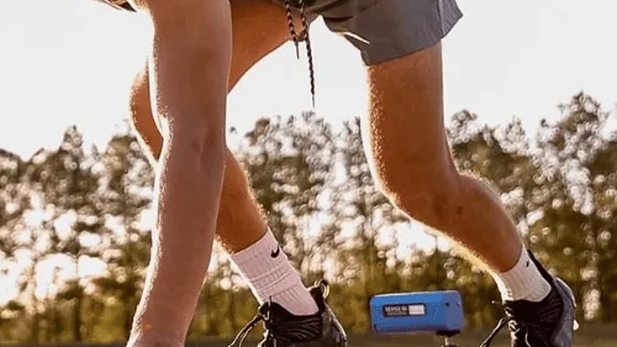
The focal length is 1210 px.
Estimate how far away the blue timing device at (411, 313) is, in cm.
263.9
